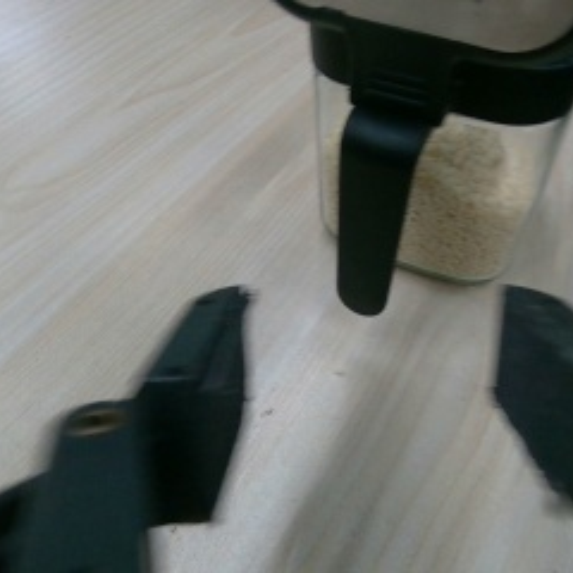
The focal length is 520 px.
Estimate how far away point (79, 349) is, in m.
0.17
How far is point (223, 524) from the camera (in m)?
0.14
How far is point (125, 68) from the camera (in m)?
0.28
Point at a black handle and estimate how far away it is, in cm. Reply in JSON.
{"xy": [383, 137], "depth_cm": 11.6}
